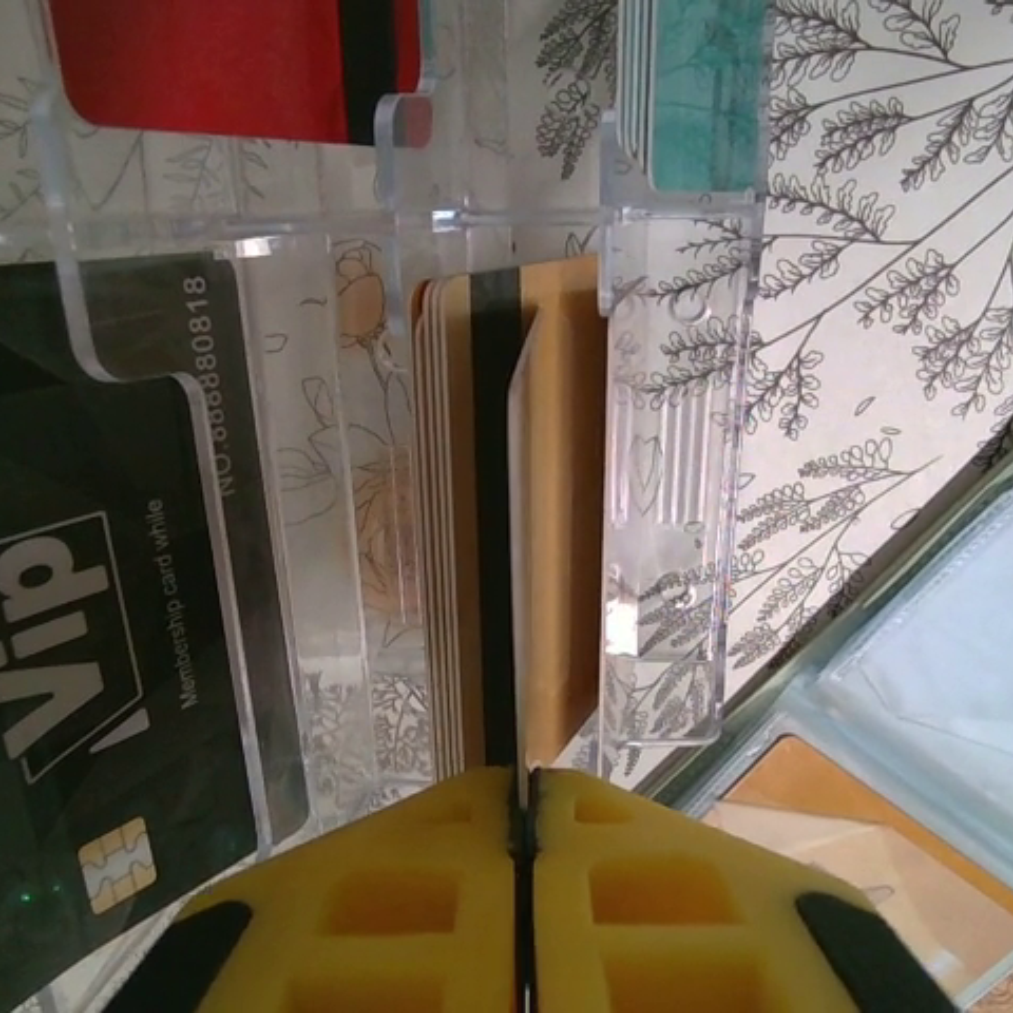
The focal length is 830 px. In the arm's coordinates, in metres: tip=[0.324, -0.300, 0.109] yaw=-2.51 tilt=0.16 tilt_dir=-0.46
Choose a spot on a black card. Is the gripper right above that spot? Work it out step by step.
Black card: pixel (15, 636)
Where the gripper would land: (531, 723)
Gap right in the image ≈ -0.056 m
Gap up in the image ≈ 0.022 m
Image right, in the arm's axes = (cos(yaw), sin(yaw)) = (cos(-2.51), sin(-2.51)) = (-0.807, -0.590)
Image up, in the arm's axes = (-sin(yaw), cos(yaw)) = (0.590, -0.807)
Move = gap right * image right + gap up * image up = -0.056 * (-0.807, -0.590) + 0.022 * (0.590, -0.807) = (0.058, 0.015) m
Goal = tip + move = (0.324, -0.300) + (0.058, 0.015) = (0.382, -0.285) m
Distance to move = sqrt(0.058^2 + 0.015^2) = 0.060 m
Lined up (within 0.02 m)? 0.060 >= 0.02, so no
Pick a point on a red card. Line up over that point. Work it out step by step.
Red card: pixel (205, 62)
Where the gripper would land: (531, 723)
Gap right in the image ≈ -0.031 m
Gap up in the image ≈ 0.080 m
Image right, in the arm's axes = (cos(yaw), sin(yaw)) = (cos(-2.51), sin(-2.51)) = (-0.807, -0.590)
Image up, in the arm's axes = (-sin(yaw), cos(yaw)) = (0.590, -0.807)
Move = gap right * image right + gap up * image up = -0.031 * (-0.807, -0.590) + 0.080 * (0.590, -0.807) = (0.072, -0.046) m
Goal = tip + move = (0.324, -0.300) + (0.072, -0.046) = (0.396, -0.346) m
Distance to move = sqrt(0.072^2 + (-0.046)^2) = 0.085 m
Lined up already (within 0.02 m)? 0.085 >= 0.02, so no
